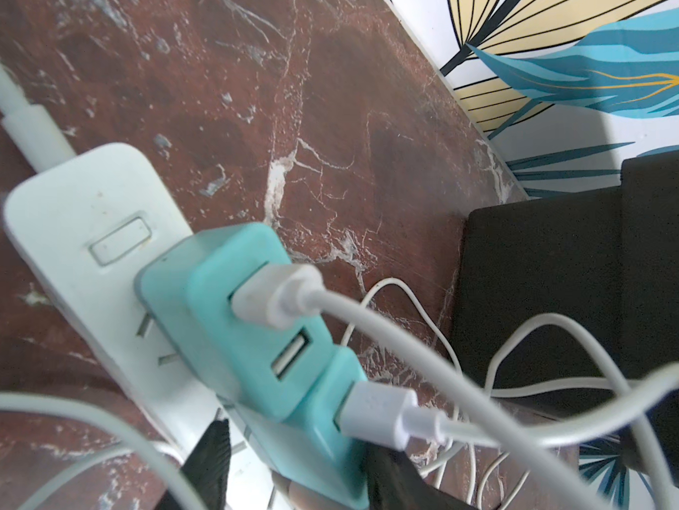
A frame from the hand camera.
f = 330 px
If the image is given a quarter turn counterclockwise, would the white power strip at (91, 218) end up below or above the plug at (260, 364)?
below
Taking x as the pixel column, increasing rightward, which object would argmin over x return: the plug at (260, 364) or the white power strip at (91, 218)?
the white power strip
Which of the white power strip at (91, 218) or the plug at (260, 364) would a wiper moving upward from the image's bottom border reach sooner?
the plug
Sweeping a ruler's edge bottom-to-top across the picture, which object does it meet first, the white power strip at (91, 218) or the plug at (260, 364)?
the plug
